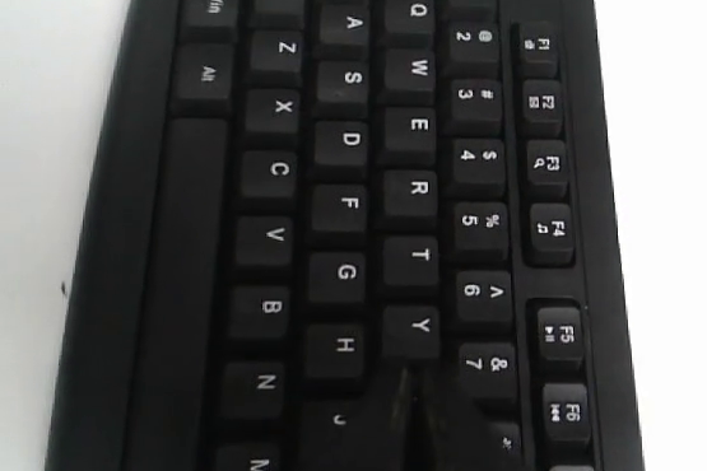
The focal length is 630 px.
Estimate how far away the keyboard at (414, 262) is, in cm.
16.8
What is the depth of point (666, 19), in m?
0.22
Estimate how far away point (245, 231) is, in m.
0.17
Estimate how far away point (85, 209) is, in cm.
17.6
